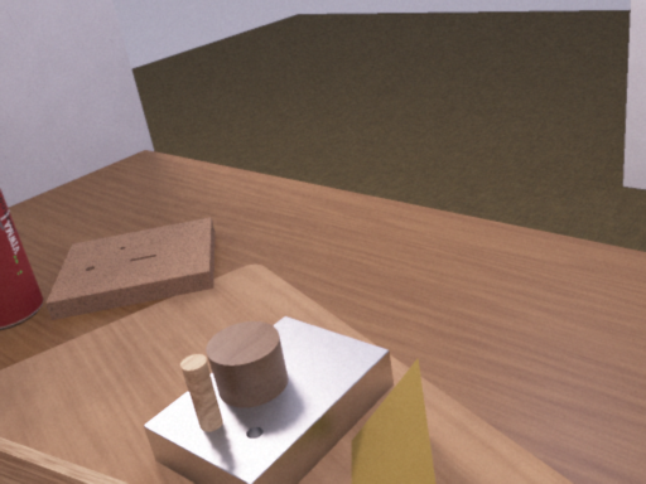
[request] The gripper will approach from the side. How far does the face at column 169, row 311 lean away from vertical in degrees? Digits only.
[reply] 90
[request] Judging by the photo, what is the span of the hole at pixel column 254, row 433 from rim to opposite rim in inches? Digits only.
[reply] 0.3
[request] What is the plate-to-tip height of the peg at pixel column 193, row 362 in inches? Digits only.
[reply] 1.5
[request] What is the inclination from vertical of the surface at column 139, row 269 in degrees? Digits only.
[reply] 90
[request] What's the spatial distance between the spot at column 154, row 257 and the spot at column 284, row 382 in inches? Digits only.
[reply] 9.1
